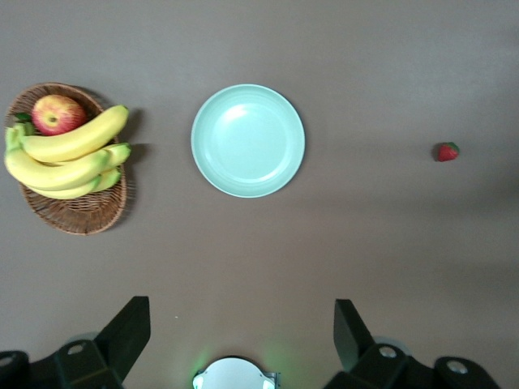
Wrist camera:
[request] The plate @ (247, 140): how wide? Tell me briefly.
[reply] 201 millimeters or so.
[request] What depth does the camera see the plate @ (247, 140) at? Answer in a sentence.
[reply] Its depth is about 572 millimeters.
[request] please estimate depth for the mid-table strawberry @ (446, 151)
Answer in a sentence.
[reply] It's roughly 540 millimeters from the lens.
